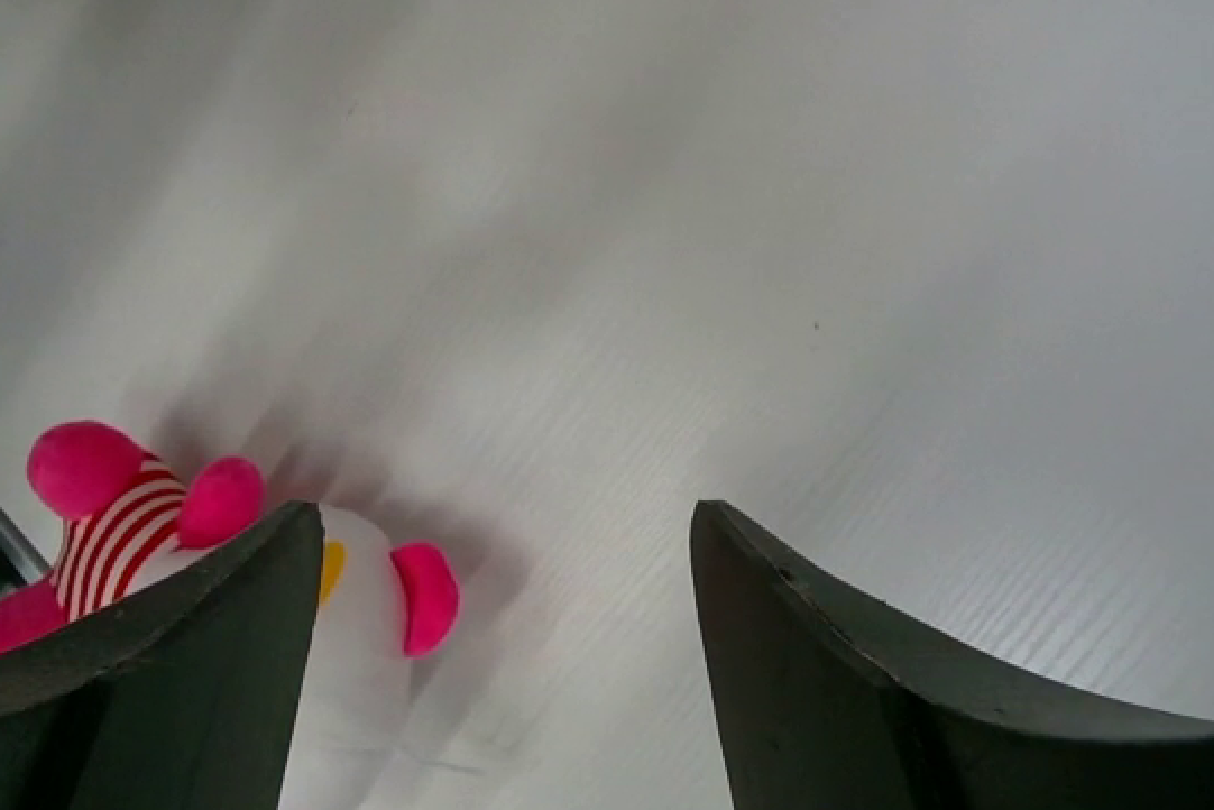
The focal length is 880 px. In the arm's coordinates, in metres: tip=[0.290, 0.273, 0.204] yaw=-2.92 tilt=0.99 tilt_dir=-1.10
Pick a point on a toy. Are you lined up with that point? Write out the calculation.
Toy: at (135, 526)
Where the gripper would land if lowered straight down: (686, 486)
Gap right in the image: about -0.210 m
Gap up in the image: about -0.018 m
Image right, in the arm's axes = (cos(yaw), sin(yaw)) = (cos(-2.92), sin(-2.92)) = (-0.976, -0.220)
Image up, in the arm's axes = (-sin(yaw), cos(yaw)) = (0.220, -0.976)
Move = gap right * image right + gap up * image up = -0.210 * (-0.976, -0.220) + (-0.018) * (0.220, -0.976) = (0.201, 0.064) m
New position = tip + move = (0.290, 0.273) + (0.201, 0.064) = (0.491, 0.337) m
Distance to move = sqrt(0.201^2 + 0.064^2) = 0.211 m
Lined up (within 0.02 m)? 0.211 >= 0.02, so no
